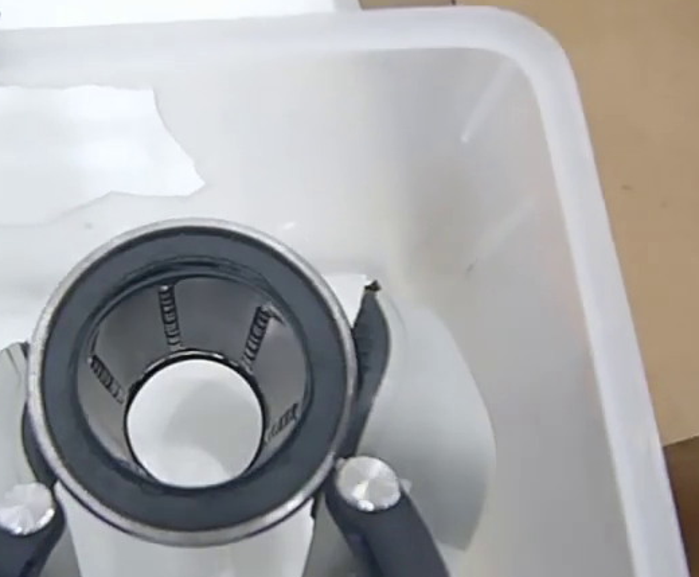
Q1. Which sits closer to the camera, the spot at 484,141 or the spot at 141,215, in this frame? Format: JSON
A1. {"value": "spot at 484,141"}

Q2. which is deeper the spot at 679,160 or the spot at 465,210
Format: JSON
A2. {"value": "spot at 679,160"}

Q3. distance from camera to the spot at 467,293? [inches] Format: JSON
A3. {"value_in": 6.7}

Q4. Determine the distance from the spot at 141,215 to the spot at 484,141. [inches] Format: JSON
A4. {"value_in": 3.6}

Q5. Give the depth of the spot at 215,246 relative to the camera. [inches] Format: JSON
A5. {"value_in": 4.3}

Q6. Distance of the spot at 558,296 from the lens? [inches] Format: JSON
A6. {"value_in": 5.1}

